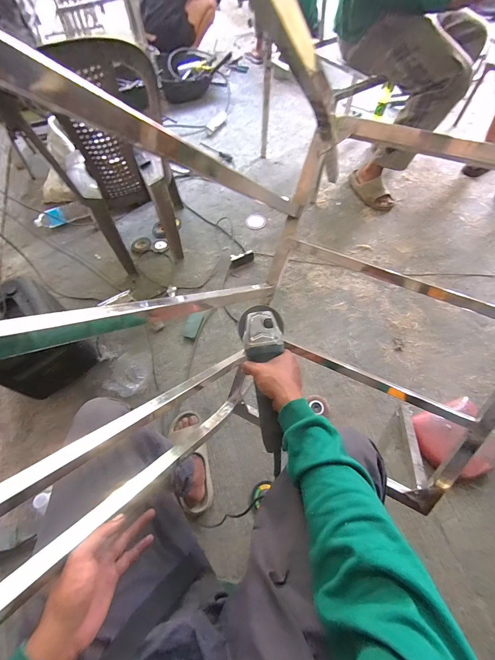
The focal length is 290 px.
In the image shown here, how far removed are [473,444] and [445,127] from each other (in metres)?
2.413

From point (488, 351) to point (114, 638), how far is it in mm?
1376

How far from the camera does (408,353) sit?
3.706 ft

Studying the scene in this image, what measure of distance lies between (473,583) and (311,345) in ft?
2.804

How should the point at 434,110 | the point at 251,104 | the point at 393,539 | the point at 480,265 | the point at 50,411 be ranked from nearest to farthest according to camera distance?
1. the point at 393,539
2. the point at 50,411
3. the point at 434,110
4. the point at 480,265
5. the point at 251,104

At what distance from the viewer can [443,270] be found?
134.8 cm

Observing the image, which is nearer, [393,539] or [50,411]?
[393,539]

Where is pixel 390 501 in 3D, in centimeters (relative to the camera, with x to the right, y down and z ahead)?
(44.0, 53.2, 88.6)

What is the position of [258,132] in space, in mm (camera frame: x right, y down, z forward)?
(72, -1299, 1979)

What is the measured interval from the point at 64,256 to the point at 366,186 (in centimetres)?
154.7

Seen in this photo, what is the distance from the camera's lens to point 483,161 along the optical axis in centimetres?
170.2

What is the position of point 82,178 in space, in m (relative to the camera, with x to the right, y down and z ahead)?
(-0.655, -0.598, 1.182)

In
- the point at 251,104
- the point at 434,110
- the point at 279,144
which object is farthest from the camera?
the point at 251,104

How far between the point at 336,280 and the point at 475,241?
0.752 m

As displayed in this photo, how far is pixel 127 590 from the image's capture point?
1.284 feet

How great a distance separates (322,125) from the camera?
0.497m

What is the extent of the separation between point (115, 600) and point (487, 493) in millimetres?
1061

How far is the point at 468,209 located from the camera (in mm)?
1567

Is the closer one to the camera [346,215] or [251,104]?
[346,215]

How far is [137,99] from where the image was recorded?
0.906 meters

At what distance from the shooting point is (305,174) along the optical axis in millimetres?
555

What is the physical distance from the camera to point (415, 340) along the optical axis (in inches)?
45.51

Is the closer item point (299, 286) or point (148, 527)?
point (148, 527)
